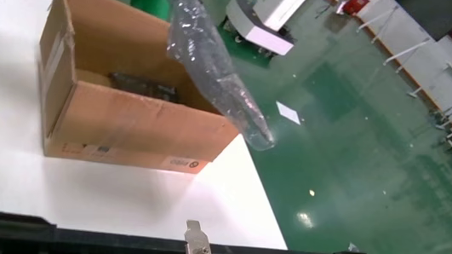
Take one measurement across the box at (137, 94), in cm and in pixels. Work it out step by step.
Physical size ≈ 28.5 cm
Endpoints: (129, 164), (147, 14)
Size in pixels = √((147 - 129)² + (164 - 14)²) = 151 px
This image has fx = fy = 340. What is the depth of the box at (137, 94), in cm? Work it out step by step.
Distance from the camera = focal length × physical size / size in pixels = 340 × 28.5 / 151 = 64.2 cm
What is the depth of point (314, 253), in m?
0.514
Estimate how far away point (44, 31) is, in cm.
58.3
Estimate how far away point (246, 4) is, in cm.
308.2
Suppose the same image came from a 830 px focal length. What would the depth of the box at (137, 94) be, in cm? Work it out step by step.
Distance from the camera = focal length × physical size / size in pixels = 830 × 28.5 / 151 = 156.7 cm
